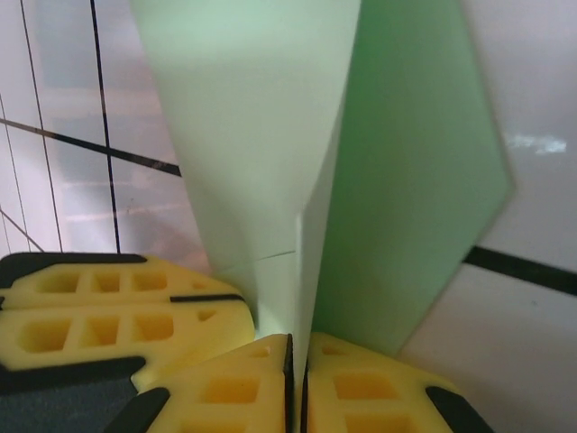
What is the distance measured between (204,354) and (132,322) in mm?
20

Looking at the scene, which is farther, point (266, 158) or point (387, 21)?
point (266, 158)

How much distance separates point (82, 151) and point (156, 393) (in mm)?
166

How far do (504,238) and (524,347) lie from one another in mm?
20

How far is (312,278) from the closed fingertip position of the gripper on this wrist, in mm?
20

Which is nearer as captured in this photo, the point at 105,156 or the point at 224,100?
the point at 224,100

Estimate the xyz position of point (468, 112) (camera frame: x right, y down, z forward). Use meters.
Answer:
(0.031, -0.019, 0.061)

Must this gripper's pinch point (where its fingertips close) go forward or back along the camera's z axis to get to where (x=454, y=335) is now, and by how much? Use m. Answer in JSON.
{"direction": "back", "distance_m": 0.022}

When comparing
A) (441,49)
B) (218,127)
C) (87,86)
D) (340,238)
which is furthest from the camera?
(87,86)

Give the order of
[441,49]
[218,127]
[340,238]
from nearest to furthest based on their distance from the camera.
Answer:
[441,49] → [340,238] → [218,127]

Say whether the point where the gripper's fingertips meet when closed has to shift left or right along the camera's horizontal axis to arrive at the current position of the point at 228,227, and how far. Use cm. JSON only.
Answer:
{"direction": "left", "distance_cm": 2.1}

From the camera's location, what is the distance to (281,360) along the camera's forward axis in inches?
2.91

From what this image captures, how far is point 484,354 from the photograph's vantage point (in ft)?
0.222

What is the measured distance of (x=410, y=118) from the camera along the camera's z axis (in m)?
0.068

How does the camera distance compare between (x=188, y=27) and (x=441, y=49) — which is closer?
(x=441, y=49)

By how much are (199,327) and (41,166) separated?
0.223m

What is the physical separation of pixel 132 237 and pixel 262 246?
90mm

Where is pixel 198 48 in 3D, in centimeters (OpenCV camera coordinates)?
(-2.7, -5.1, 10.6)

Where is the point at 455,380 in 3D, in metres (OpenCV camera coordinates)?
(0.035, 0.033, 0.073)

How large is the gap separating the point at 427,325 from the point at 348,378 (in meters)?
0.020

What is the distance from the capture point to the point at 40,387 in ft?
0.228

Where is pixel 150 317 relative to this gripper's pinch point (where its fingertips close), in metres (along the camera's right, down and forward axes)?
(-0.039, -0.009, 0.001)

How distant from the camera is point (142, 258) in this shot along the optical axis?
118mm

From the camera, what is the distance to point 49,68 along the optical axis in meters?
0.197

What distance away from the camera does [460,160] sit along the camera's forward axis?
6.4 cm

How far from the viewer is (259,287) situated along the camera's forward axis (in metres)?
0.110

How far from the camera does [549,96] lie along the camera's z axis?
54mm
